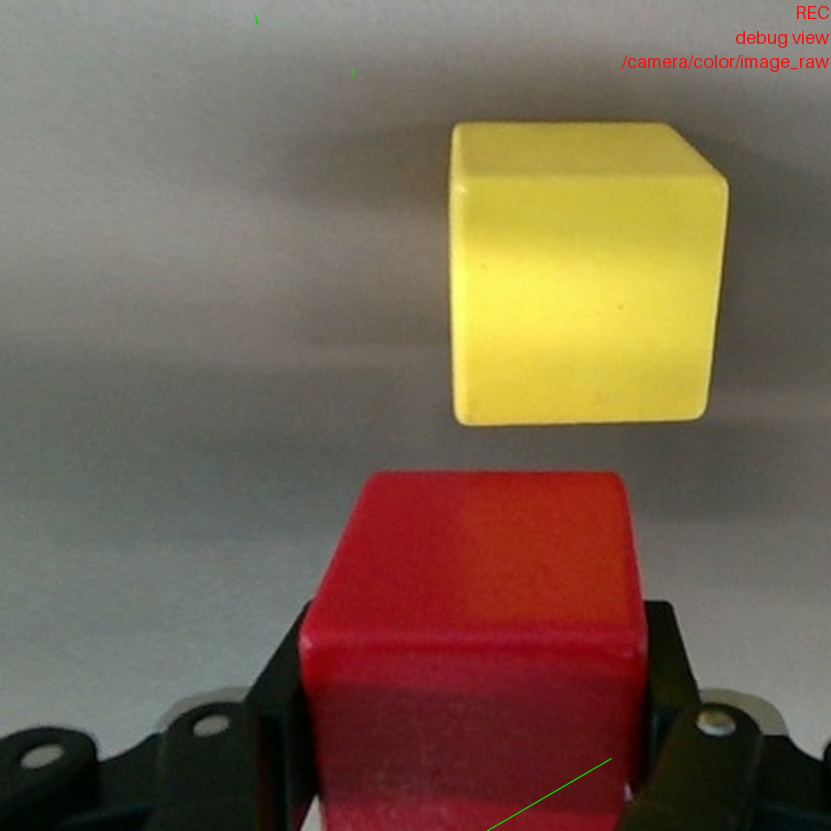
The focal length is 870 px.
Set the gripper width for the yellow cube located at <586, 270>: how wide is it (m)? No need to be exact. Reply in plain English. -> The yellow cube located at <586, 270> has a width of 0.05m.
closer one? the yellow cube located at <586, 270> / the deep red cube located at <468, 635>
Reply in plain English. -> Of the two, the yellow cube located at <586, 270> and the deep red cube located at <468, 635>, the one nearest the camera is the deep red cube.
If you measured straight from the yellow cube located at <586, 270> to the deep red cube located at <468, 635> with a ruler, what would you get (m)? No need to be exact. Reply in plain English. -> The direct distance between the yellow cube located at <586, 270> and the deep red cube located at <468, 635> works out to 0.06m.
